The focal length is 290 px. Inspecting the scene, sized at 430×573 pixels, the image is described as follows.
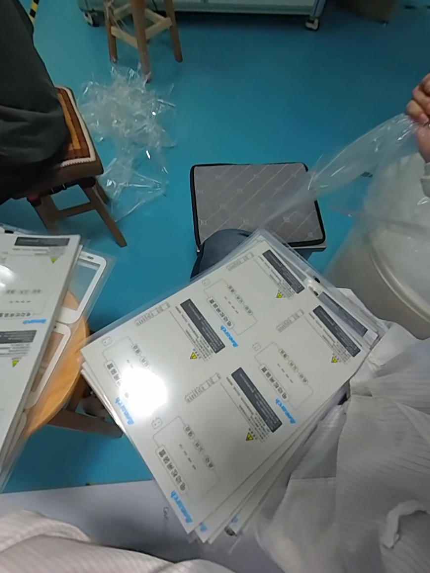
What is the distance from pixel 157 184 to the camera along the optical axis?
1359 millimetres

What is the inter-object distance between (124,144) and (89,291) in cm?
111.7

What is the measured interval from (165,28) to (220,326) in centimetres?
184.9

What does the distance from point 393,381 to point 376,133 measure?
36.1 cm

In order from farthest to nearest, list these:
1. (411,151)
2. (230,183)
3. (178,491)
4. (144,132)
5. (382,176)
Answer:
(144,132) > (230,183) > (382,176) > (411,151) > (178,491)

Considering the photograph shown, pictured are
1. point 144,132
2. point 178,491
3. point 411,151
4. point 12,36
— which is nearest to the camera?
point 178,491

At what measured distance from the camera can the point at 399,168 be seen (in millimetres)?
448

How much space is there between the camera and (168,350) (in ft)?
1.427

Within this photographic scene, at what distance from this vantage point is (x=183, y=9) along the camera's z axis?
5.794 feet

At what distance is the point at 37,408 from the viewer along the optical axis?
1.417 feet

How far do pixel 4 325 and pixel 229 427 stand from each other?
385 mm

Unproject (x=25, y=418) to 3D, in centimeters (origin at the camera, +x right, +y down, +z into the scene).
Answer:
(-27.8, 19.3, 42.2)

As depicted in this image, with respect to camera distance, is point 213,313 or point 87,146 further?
point 87,146

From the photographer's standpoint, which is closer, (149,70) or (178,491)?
(178,491)

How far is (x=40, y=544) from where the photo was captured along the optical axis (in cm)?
28.5

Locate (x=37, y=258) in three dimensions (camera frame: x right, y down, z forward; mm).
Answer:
(-320, -50, 517)

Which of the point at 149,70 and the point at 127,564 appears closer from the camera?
the point at 127,564

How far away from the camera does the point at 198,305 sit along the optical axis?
1.568 feet

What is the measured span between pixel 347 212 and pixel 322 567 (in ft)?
1.938

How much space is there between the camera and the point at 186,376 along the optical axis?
1.392ft

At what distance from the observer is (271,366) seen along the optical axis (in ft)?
1.479

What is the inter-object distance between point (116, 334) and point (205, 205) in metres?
0.441

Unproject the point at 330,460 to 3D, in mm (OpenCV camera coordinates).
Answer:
(160, 241, 399)
